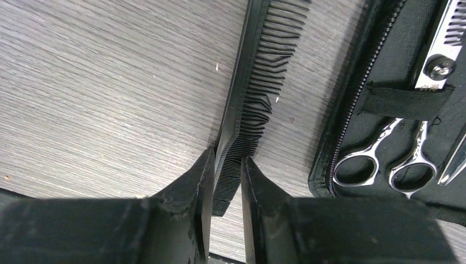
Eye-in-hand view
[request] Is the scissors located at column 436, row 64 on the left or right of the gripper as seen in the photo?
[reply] Right.
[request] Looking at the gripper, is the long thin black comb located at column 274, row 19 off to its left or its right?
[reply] Right.
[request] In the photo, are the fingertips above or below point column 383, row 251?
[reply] Above.
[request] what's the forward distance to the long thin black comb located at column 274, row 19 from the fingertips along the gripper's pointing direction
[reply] About 1.9 cm.
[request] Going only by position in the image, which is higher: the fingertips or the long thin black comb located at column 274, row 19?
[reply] The long thin black comb located at column 274, row 19.
